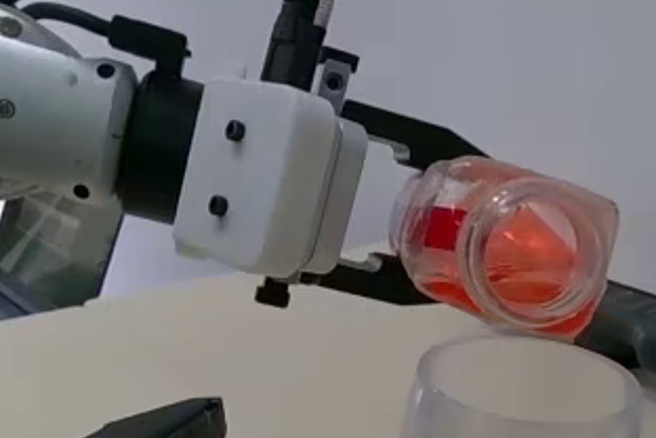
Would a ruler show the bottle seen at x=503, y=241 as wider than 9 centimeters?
No
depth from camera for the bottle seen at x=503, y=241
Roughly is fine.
24 centimeters
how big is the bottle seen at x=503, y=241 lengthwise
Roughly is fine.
7 centimeters
